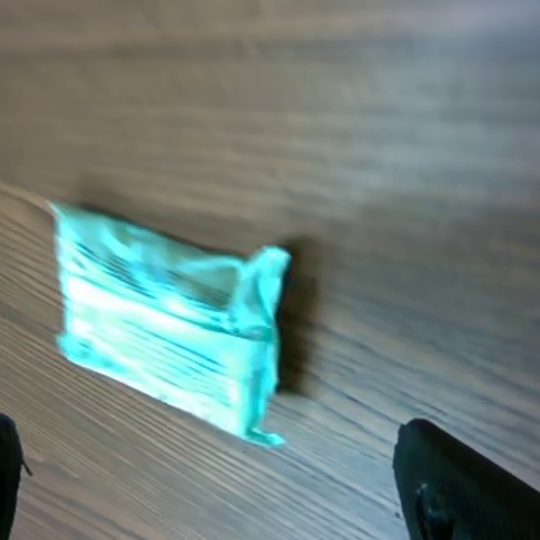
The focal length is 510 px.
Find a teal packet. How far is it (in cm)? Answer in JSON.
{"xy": [170, 325], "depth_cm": 20.1}
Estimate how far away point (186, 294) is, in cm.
19.7
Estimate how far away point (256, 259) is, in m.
0.19
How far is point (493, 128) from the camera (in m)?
0.15
